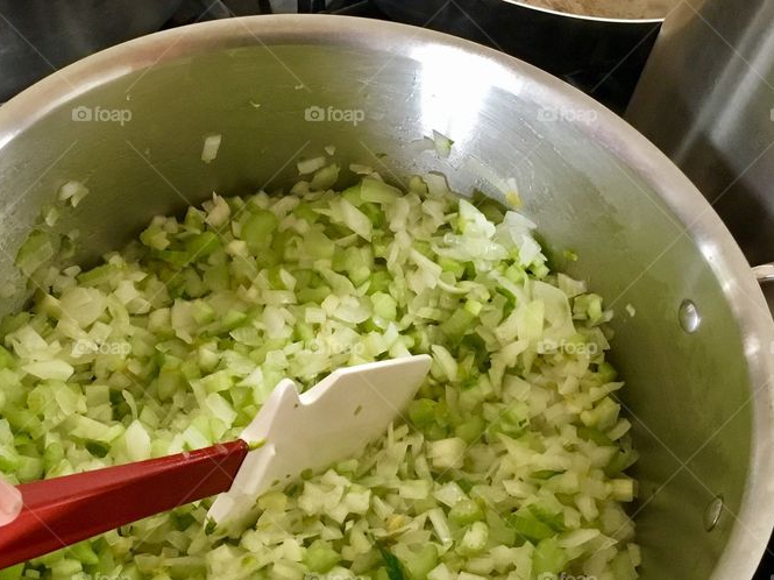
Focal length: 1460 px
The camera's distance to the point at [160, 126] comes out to 50 centimeters.
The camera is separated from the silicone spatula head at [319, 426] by 47 centimeters.
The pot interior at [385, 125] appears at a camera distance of 52 centimeters.
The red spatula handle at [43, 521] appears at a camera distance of 39 centimeters.
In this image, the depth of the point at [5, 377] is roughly 49 centimeters.
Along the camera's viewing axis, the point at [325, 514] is 49 centimeters out.
